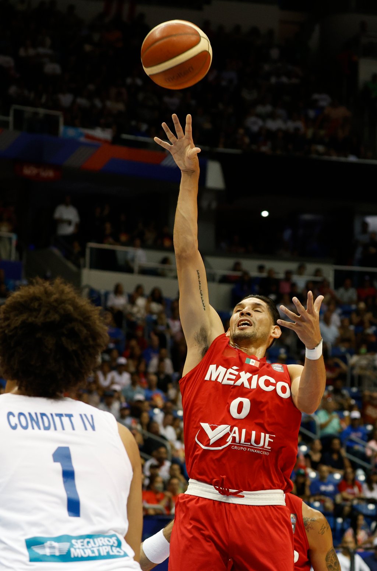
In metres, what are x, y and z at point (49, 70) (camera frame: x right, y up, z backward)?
(-3.60, 5.58, -20.19)

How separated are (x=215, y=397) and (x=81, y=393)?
835cm

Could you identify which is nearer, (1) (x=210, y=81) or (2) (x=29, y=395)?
(2) (x=29, y=395)

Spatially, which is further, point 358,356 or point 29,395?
point 358,356

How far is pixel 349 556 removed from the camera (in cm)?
896

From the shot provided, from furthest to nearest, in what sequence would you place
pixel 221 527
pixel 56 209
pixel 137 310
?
pixel 56 209, pixel 137 310, pixel 221 527

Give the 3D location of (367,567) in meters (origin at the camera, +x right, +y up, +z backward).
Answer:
(2.09, -3.29, -9.07)

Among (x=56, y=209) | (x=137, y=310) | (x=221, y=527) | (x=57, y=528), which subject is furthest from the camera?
(x=56, y=209)

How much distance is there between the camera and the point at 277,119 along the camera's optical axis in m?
22.8

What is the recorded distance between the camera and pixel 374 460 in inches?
525

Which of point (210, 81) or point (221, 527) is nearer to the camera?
point (221, 527)

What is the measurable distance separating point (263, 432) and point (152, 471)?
6.78 m

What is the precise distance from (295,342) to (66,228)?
6371mm

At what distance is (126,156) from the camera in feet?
66.0

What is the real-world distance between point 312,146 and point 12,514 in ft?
67.7

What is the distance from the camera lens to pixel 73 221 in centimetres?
1945

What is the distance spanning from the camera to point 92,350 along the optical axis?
2.83m

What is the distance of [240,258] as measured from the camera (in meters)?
21.5

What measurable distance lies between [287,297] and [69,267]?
521 centimetres

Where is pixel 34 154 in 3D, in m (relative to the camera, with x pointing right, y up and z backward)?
(-3.77, 3.22, -19.02)

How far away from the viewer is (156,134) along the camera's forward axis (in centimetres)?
2150

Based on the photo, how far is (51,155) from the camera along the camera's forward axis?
1912cm

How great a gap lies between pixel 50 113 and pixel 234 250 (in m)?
6.78
